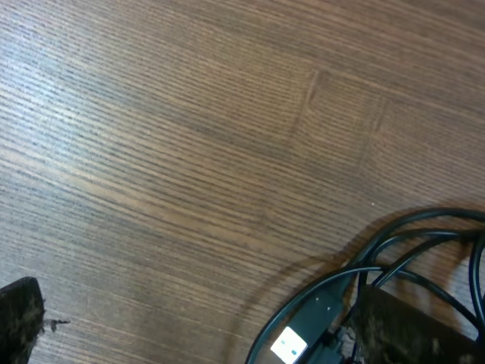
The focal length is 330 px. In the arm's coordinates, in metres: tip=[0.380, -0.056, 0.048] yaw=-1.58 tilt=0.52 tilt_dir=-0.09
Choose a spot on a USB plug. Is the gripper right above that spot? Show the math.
USB plug: pixel (298, 339)
Going straight down, the gripper lands at: (194, 262)
Gap right in the image ≈ 0.048 m
Gap up in the image ≈ -0.035 m
Image right, in the arm's axes = (cos(yaw), sin(yaw)) = (cos(-1.58), sin(-1.58)) = (-0.009, -1.000)
Image up, in the arm's axes = (-sin(yaw), cos(yaw)) = (1.000, -0.009)
Move = gap right × image right + gap up × image up = 0.048 × (-0.009, -1.000) + (-0.035) × (1.000, -0.009) = (-0.035, -0.048) m
Goal = tip + move = (0.380, -0.056) + (-0.035, -0.048) = (0.345, -0.104) m
Distance to move = √((-0.035)² + (-0.048)²) = 0.059 m
Lined up (within 0.02 m)? 0.059 ≥ 0.02, so no
